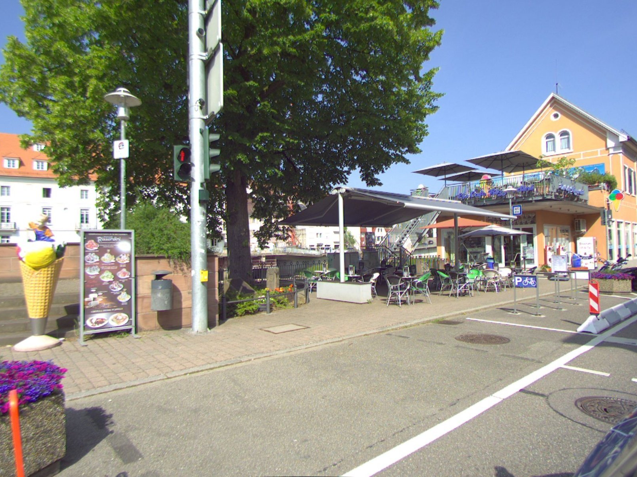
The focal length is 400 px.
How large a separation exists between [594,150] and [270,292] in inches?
1099

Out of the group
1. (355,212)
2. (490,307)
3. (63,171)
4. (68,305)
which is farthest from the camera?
(355,212)

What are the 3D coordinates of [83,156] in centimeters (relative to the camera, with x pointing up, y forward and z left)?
(180, 877, 533)

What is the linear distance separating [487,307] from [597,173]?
753 inches

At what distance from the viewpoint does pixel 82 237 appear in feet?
19.8

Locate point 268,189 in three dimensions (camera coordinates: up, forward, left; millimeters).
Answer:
(1722, 14469, 1826)

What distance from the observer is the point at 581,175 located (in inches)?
911

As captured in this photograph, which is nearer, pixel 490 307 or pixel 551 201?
pixel 490 307

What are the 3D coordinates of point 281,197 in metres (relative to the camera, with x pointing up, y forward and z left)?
(1.74, 17.37, 1.62)

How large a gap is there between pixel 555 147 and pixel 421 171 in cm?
1206

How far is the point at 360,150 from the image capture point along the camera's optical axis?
12.1 metres

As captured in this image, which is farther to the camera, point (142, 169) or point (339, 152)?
point (339, 152)

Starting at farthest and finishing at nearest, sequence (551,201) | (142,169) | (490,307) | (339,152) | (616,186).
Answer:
(616,186) > (551,201) > (339,152) > (142,169) > (490,307)

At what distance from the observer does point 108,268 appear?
20.9 ft

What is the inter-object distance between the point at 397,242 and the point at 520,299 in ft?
34.3

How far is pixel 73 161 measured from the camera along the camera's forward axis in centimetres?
929

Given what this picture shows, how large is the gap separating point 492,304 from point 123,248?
8.71 meters

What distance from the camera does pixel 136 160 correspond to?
10908 millimetres

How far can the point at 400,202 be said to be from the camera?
11.2 meters

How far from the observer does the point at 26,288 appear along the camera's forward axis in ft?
18.4

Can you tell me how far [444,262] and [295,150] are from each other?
31.8 ft

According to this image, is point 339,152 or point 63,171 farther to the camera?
point 339,152

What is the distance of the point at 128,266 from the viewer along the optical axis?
6.55 meters
